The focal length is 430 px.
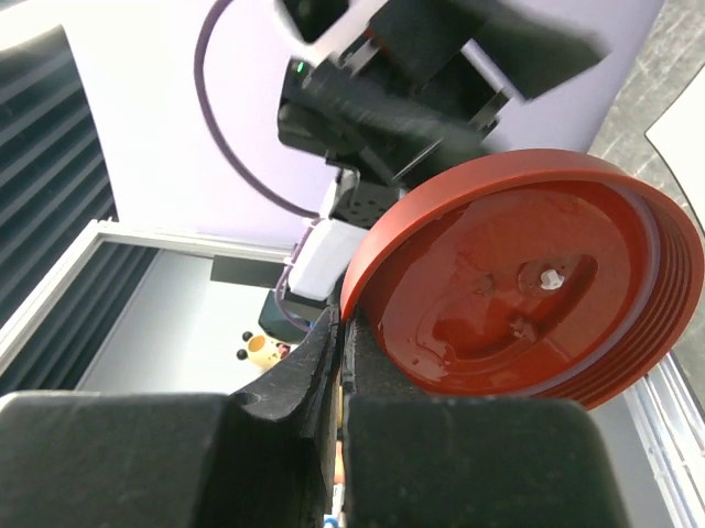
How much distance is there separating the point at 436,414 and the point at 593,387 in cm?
16.5

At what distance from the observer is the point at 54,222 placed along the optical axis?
7.615 feet

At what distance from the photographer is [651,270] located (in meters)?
0.15

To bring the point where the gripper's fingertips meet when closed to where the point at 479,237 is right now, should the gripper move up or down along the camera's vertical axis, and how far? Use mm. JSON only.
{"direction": "up", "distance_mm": 26}

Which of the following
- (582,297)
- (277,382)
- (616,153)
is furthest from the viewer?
(616,153)

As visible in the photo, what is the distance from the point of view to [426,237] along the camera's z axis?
5.28 inches

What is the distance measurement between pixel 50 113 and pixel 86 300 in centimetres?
111.8

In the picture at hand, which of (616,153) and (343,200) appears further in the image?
(616,153)

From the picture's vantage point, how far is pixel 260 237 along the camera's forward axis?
925 mm

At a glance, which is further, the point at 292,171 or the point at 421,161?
the point at 292,171

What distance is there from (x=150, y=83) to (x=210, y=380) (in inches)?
93.34

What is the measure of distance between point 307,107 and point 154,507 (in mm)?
323

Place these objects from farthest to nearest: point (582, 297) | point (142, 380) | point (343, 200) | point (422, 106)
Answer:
point (142, 380), point (343, 200), point (422, 106), point (582, 297)

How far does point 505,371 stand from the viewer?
17.1 centimetres

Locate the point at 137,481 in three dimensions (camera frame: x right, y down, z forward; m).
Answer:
(-0.016, 0.015, 0.030)

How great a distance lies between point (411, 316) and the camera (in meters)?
0.15

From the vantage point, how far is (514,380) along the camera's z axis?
6.82 inches

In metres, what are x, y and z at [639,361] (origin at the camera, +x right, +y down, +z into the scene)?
(0.104, 0.037, 0.159)

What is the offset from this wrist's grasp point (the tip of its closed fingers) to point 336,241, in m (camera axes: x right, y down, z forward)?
(-0.020, -0.040, 0.310)

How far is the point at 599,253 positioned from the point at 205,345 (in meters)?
3.01

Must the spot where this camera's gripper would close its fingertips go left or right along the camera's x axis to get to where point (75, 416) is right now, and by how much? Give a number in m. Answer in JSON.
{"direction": "left", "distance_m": 0.017}

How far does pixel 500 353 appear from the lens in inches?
6.58

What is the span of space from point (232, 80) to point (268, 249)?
35.1 cm

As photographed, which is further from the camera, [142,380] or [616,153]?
[142,380]

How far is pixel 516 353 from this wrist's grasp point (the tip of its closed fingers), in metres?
0.07

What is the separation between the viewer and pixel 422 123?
21.1 centimetres

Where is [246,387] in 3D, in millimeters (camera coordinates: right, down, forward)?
(-21, 24, 81)
